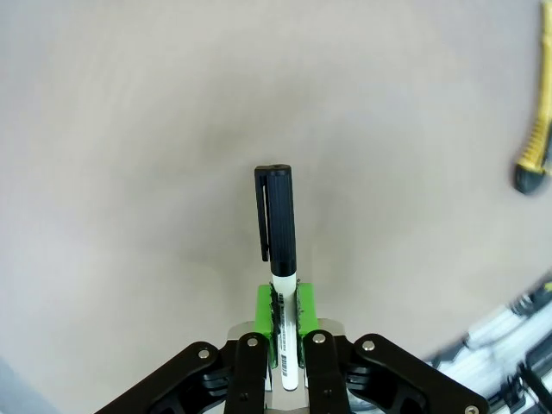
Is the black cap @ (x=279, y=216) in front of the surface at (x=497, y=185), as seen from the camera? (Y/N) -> Y
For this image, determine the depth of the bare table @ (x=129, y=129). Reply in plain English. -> The bare table @ (x=129, y=129) is at a depth of 15.5cm.
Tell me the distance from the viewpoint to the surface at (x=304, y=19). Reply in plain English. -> The depth of the surface at (x=304, y=19) is 13.7cm.
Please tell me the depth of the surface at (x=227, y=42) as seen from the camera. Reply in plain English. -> From the lens, the surface at (x=227, y=42) is about 14.0cm away.
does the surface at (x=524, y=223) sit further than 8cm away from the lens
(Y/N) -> Y
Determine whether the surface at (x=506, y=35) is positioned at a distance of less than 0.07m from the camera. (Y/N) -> N
